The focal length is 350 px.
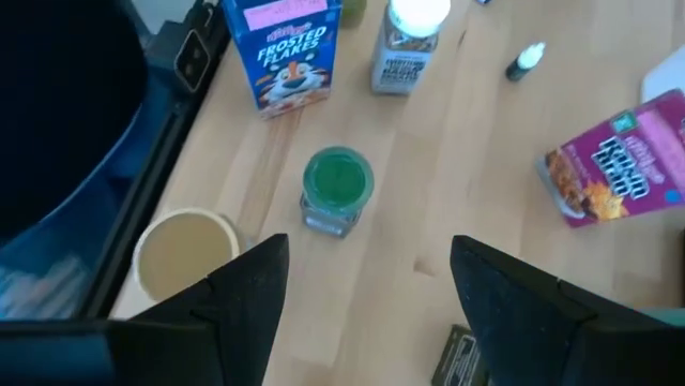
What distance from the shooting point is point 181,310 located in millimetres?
61

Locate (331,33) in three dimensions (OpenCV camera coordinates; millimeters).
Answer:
(-7, -116, 255)

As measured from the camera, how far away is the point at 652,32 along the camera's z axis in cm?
40.1

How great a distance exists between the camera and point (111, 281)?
287 mm

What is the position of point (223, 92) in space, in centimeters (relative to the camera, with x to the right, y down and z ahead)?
(-11.5, -9.7, 34.1)

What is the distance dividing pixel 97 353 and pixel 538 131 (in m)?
0.404

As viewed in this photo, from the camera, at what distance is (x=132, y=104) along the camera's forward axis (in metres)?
0.370

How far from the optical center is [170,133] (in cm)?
32.4

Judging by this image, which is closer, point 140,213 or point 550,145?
point 140,213

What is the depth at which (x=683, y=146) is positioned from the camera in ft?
0.721

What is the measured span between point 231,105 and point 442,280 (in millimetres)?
258

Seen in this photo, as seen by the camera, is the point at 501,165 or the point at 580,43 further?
the point at 580,43

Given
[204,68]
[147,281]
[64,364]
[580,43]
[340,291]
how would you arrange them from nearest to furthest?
1. [64,364]
2. [147,281]
3. [340,291]
4. [204,68]
5. [580,43]

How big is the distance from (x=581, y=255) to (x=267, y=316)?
348 millimetres

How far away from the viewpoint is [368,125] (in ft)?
1.128

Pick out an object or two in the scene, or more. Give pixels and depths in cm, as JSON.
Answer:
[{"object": "tan-lidded jar", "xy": [188, 255], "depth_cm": 19.5}, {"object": "green-lidded jar", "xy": [337, 183], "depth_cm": 21.6}]

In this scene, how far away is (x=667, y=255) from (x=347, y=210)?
0.338 meters

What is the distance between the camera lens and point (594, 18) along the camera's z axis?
0.400m
